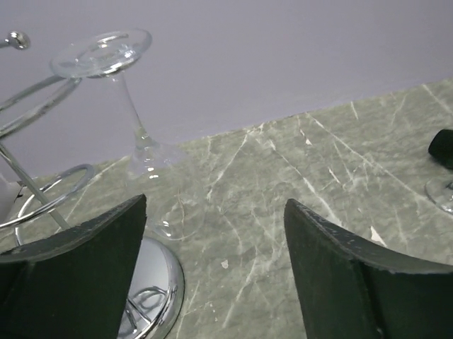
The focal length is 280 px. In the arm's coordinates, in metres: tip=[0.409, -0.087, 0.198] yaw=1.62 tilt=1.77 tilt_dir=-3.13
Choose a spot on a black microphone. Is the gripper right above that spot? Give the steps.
Black microphone: at (441, 146)
Going straight down, the gripper lands at: (249, 336)
Gap right in the picture ~ 0.272 m
Gap up in the picture ~ 0.203 m
Picture right, in the arm's axes = (cos(yaw), sin(yaw)) = (cos(1.62), sin(1.62)) = (-0.049, 0.999)
Picture up, in the arm's axes = (-sin(yaw), cos(yaw)) = (-0.999, -0.049)
Move = gap right * picture right + gap up * picture up = 0.272 * (-0.049, 0.999) + 0.203 * (-0.999, -0.049) = (-0.216, 0.262) m
New position = tip + move = (0.409, -0.087) + (-0.216, 0.262) = (0.193, 0.175) m
Length of the move = sqrt((-0.216)**2 + 0.262**2) = 0.340 m
Lined up (within 0.02 m)? 0.340 >= 0.02, so no
